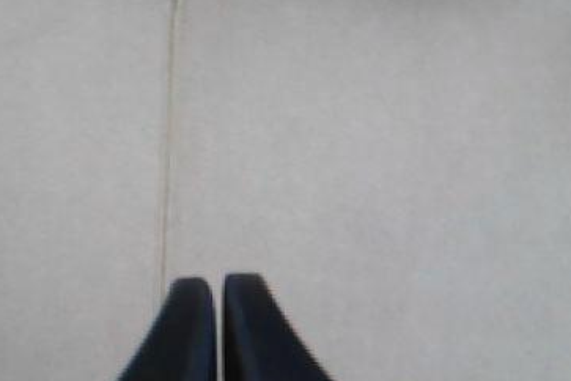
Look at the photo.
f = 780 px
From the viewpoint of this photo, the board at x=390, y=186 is 0.271m away.
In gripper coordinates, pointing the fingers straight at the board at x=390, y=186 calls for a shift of 0.062m to the right and 0.043m down.
